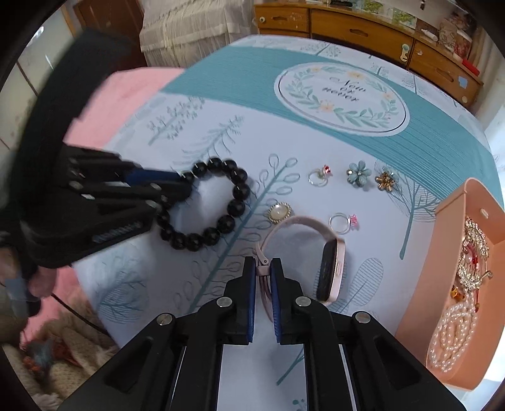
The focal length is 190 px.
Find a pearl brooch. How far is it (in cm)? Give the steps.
Location: (279, 213)
Edges: (268, 218), (289, 206)
Apparent size = √((289 − 268)² + (218 − 206)²) = 24 px
Physical size ≈ 2.0 cm
Depth = focal length × physical size ÷ apparent size = 190 × 2.0 ÷ 24 = 15.8 cm
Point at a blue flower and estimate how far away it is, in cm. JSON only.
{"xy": [358, 174], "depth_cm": 15.5}
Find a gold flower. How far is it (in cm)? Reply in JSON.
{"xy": [384, 180], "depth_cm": 15.1}
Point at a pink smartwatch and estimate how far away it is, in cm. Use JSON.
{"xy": [331, 269], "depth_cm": 11.3}
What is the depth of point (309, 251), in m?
0.143
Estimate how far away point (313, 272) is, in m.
0.137
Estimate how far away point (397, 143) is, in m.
0.171
